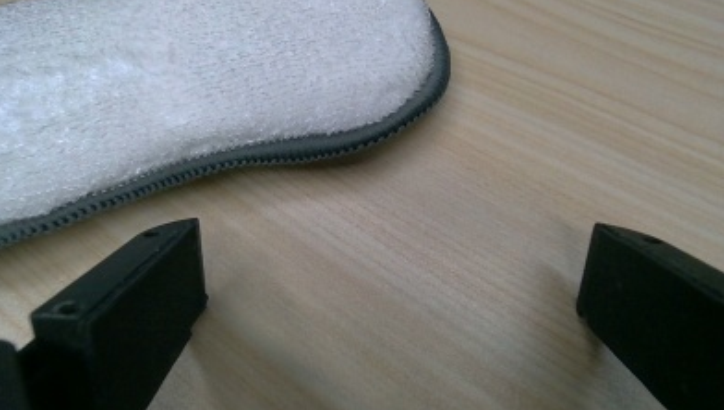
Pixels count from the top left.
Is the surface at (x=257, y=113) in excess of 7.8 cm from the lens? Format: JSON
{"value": true}
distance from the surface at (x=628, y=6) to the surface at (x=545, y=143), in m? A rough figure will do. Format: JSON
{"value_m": 0.08}
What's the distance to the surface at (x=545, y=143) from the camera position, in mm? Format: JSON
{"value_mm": 122}
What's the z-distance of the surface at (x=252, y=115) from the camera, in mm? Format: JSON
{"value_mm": 104}
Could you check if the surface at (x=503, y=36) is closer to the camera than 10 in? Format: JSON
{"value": true}
